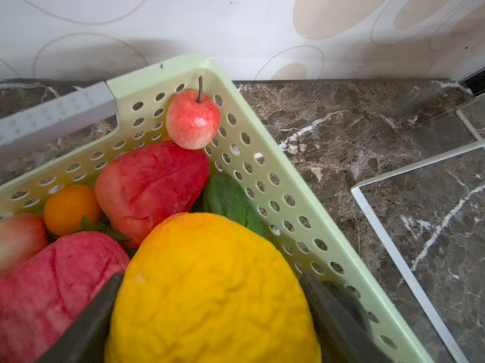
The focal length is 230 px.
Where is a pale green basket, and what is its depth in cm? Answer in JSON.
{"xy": [242, 148], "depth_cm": 15.5}
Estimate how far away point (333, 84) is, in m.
0.305
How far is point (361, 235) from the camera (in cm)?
23.5
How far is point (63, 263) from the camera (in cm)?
10.5
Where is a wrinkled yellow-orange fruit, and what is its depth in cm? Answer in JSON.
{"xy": [205, 321], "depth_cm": 6.1}
